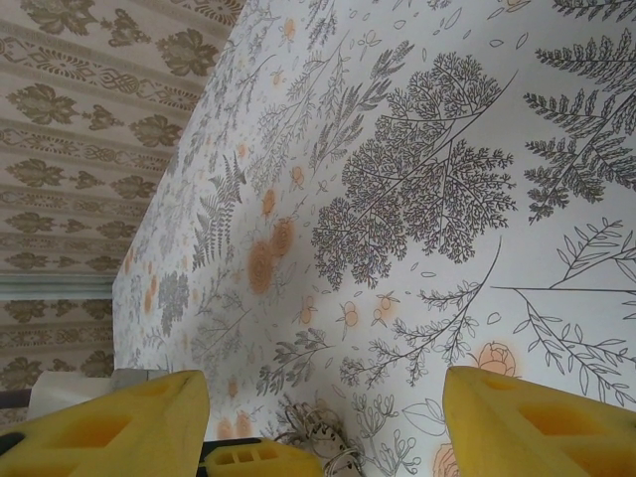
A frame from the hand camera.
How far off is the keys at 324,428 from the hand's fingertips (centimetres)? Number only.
17.8

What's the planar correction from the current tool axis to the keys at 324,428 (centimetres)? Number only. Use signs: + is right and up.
[0.2, -14.4]

